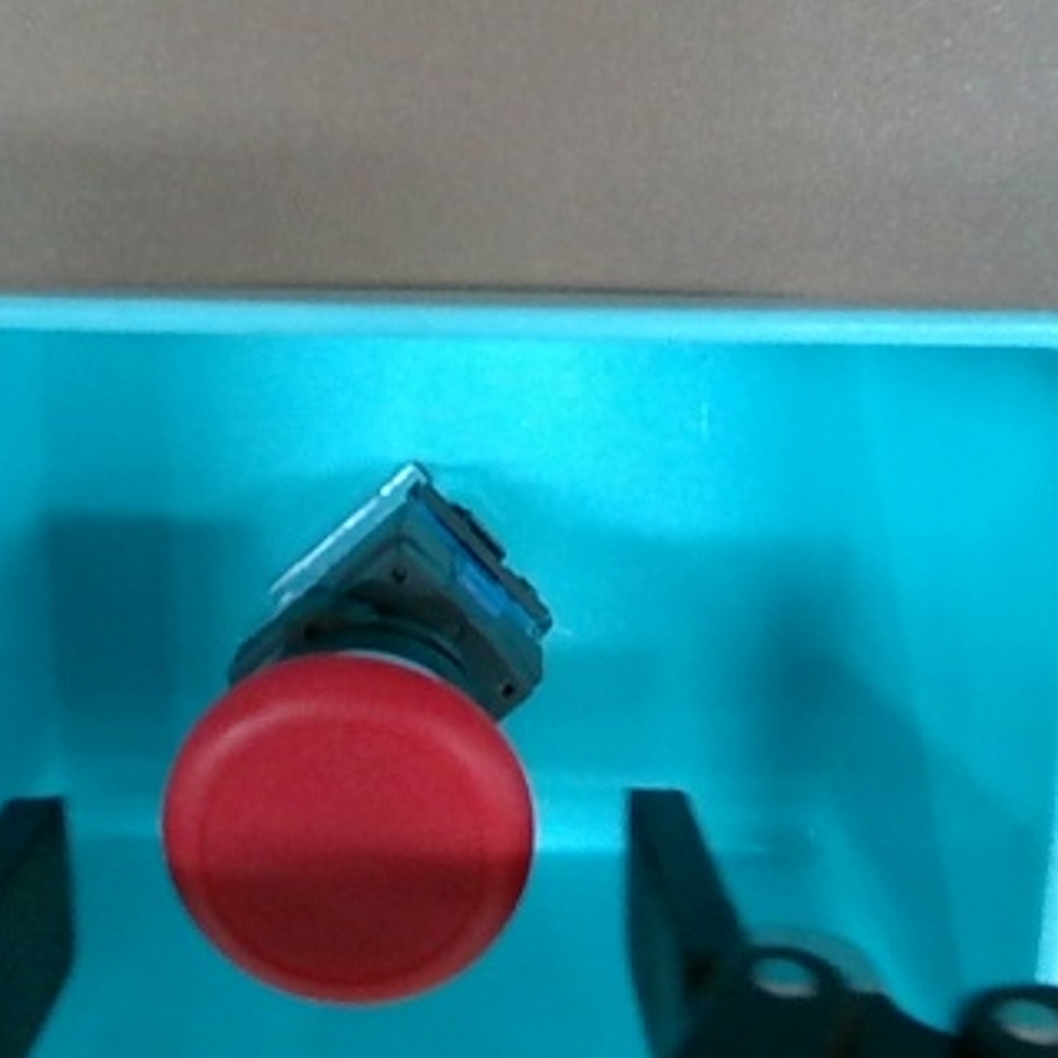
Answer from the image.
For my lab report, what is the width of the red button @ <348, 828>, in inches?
1.4 in
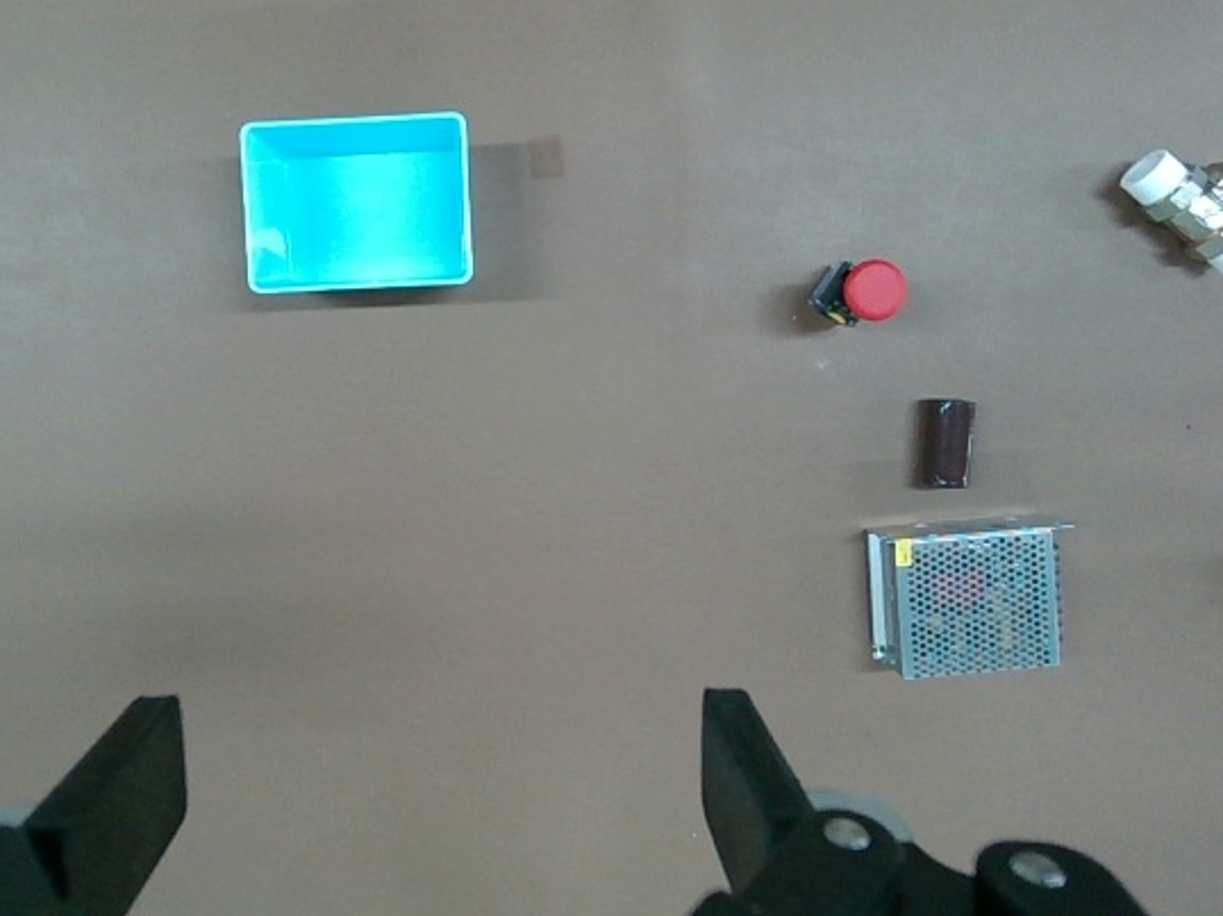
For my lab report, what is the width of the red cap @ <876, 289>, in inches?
1.5 in
